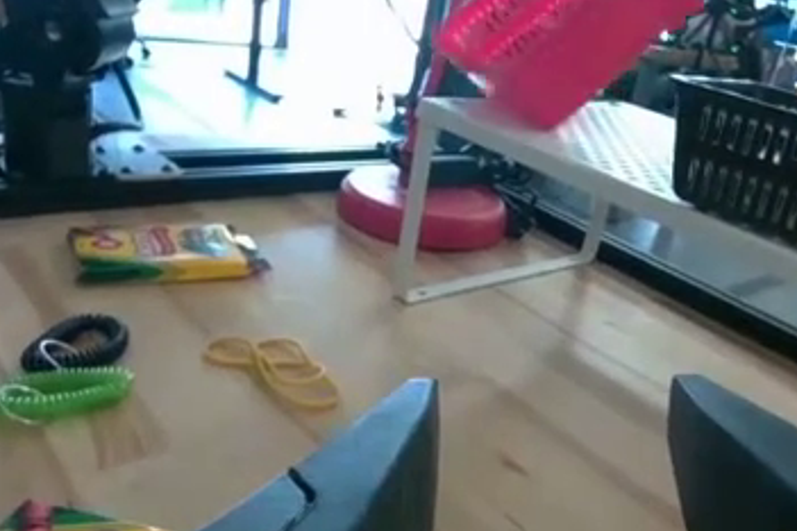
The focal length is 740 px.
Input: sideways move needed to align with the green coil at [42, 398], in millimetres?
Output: 217 millimetres to the left
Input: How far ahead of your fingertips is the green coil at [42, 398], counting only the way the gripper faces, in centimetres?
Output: 19.6 centimetres
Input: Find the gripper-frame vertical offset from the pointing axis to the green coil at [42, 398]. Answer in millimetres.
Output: 103 millimetres down
